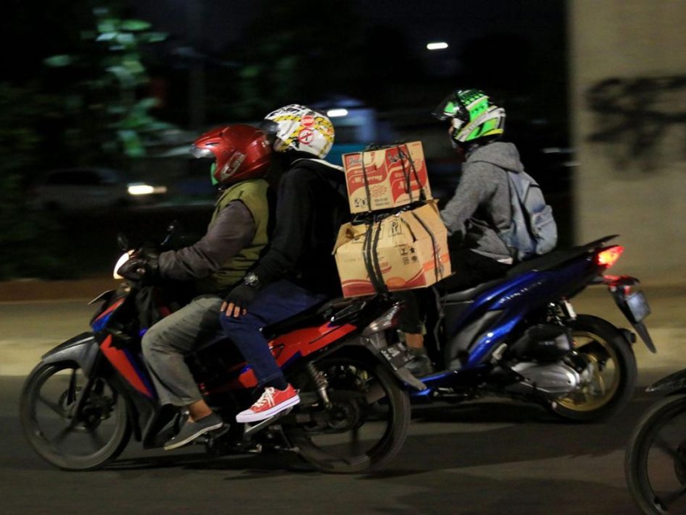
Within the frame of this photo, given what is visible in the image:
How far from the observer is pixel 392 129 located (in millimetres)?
44271

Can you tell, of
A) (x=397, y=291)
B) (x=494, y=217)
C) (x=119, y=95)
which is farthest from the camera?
(x=119, y=95)

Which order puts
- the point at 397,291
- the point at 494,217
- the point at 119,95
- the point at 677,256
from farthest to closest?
the point at 119,95
the point at 677,256
the point at 494,217
the point at 397,291

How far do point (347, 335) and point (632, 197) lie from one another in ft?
30.0

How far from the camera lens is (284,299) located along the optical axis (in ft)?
36.8

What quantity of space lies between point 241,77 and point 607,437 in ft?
79.7

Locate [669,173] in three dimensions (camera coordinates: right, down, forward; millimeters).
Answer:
(2804, -718, 19817)

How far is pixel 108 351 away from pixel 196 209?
59.8 feet

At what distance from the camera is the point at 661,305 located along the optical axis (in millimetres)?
17950

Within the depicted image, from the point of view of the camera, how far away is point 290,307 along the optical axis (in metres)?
11.2

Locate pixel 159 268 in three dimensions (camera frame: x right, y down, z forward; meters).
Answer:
(-0.89, 0.05, 11.12)

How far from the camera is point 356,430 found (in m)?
11.4

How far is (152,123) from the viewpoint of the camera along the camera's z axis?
99.4 feet

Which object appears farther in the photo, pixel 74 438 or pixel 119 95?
pixel 119 95

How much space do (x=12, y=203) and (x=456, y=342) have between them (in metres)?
10.6

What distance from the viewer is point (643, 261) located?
1997 centimetres

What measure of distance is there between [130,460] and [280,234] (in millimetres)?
1907

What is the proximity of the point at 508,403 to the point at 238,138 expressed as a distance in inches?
156

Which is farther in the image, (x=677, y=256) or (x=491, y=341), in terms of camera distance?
(x=677, y=256)

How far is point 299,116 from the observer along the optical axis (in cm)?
1155

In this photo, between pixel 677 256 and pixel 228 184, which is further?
pixel 677 256

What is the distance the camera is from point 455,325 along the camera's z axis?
42.1 ft

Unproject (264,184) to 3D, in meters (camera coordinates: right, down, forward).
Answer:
(-0.39, -0.36, 11.46)
